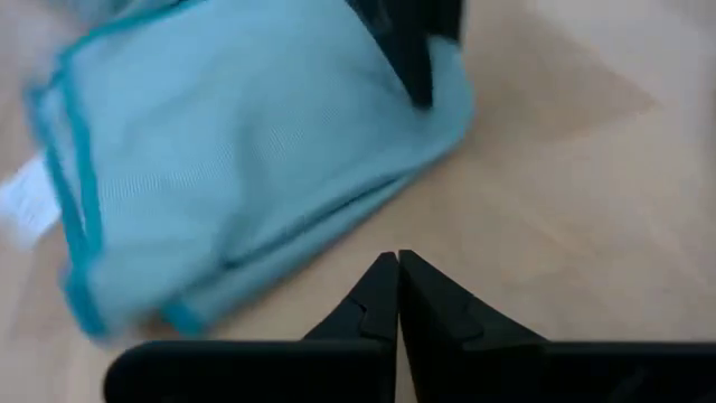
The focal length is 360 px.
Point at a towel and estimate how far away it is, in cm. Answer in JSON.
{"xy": [235, 132], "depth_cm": 16.8}
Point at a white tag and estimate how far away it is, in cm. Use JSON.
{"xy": [28, 202], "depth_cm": 17.7}
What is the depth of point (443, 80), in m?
0.152
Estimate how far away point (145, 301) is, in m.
0.124
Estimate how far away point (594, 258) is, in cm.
11.2
